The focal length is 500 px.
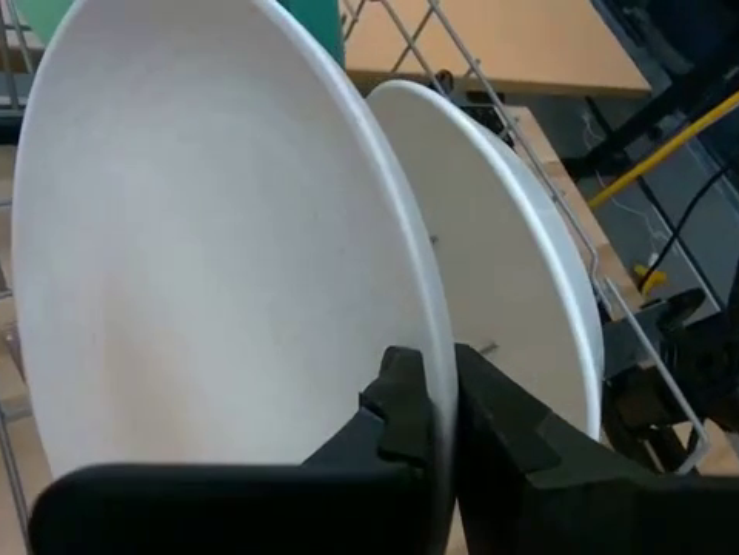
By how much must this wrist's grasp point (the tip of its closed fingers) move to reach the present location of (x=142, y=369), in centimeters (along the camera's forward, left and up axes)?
(6.8, 9.2, -1.3)

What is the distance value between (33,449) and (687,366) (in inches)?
20.05

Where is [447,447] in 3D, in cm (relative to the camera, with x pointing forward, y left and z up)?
(8.1, -1.3, -2.8)

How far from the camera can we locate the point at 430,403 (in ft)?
0.258

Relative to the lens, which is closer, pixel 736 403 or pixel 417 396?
pixel 417 396

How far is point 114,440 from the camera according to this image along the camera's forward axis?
6.96 inches

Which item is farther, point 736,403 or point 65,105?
point 736,403

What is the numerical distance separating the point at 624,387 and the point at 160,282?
18.17 inches

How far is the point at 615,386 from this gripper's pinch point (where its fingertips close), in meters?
0.460

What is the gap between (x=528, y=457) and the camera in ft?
0.199

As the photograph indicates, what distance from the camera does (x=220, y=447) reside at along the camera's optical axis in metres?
0.165

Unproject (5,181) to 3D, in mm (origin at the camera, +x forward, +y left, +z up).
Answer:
(343, 251, 66)

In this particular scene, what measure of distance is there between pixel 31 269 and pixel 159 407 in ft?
0.221

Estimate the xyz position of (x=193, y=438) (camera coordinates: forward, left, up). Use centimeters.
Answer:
(16.9, 6.0, -5.5)

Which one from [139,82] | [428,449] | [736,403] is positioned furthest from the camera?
[736,403]

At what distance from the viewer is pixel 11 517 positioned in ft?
0.884

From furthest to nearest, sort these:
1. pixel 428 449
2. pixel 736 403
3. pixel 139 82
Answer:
pixel 736 403 → pixel 139 82 → pixel 428 449

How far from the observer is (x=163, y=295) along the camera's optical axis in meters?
0.171

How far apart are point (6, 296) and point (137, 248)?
0.207 meters

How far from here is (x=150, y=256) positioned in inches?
6.68

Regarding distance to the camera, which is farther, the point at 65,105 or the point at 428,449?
the point at 65,105

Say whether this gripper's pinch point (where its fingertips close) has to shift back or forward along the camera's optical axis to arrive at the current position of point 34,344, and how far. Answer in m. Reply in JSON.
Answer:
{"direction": "forward", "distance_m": 0.071}

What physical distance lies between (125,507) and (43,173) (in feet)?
0.549

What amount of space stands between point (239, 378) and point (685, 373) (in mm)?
435

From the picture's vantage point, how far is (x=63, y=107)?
0.155m

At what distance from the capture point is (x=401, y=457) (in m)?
0.060

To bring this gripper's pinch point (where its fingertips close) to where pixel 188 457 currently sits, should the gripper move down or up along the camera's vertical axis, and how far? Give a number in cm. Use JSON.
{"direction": "down", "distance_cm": 4.1}
